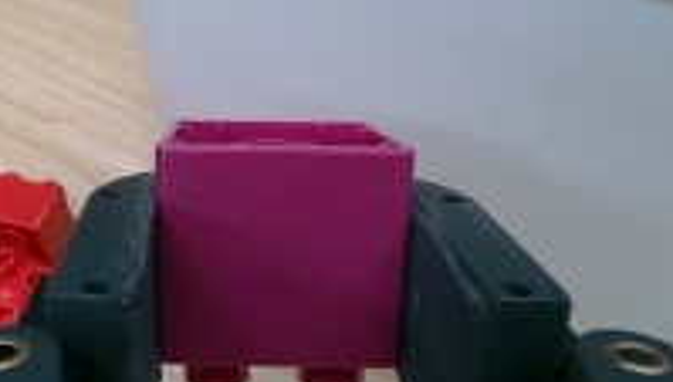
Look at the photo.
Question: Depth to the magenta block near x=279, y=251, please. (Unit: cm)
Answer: Roughly 9.6cm from the viewpoint.

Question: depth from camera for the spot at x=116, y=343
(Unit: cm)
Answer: Its depth is about 7.0cm.

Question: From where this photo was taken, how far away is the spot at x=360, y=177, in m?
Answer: Around 0.096m.

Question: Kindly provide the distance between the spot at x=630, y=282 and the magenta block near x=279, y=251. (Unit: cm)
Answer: Roughly 9.5cm.

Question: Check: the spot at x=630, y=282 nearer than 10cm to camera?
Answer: No

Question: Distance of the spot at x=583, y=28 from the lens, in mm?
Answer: About 127mm from the camera.

